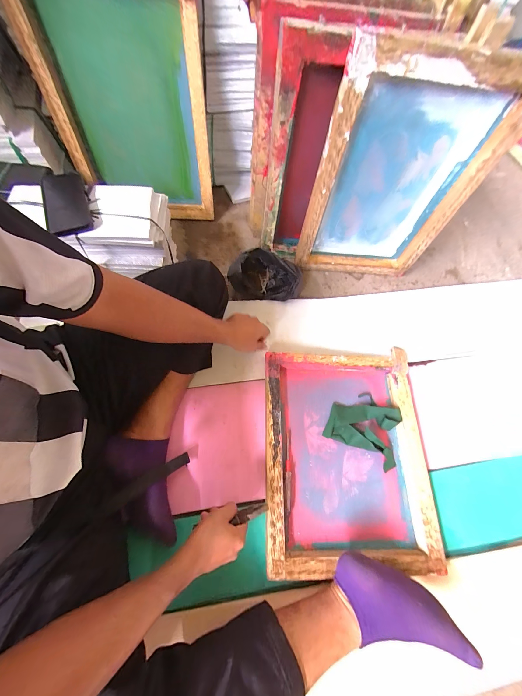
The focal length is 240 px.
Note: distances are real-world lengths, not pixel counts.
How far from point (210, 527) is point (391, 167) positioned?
2.650 ft

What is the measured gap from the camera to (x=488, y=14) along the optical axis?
14.27 inches

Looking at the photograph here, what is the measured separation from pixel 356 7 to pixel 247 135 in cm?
37.6

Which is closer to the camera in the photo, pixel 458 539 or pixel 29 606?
pixel 29 606

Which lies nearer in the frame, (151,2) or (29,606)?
(29,606)

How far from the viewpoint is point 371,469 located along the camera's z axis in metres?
0.56

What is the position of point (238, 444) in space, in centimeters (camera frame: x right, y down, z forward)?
(-5.5, 23.3, 57.4)

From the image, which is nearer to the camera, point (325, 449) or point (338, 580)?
point (338, 580)

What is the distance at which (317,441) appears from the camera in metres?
0.59

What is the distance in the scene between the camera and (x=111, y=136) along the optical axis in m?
0.74

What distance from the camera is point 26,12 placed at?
0.47 meters

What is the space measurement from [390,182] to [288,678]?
929 millimetres

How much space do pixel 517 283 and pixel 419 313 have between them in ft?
1.20

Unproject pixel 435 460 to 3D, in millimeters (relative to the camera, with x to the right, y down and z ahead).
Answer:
(436, 283, 598)

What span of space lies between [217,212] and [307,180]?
30.9cm

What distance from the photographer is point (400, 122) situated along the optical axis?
18.25 inches

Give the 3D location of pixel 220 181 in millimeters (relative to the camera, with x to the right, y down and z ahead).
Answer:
(-140, -580, 854)

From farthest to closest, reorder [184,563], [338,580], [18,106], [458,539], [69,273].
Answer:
[18,106], [458,539], [338,580], [184,563], [69,273]

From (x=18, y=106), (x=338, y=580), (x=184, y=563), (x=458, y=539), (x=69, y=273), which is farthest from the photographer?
(x=18, y=106)

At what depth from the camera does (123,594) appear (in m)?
0.31

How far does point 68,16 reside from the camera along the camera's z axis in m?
0.55

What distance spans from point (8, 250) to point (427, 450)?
2.754 ft

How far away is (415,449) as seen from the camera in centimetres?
57.2
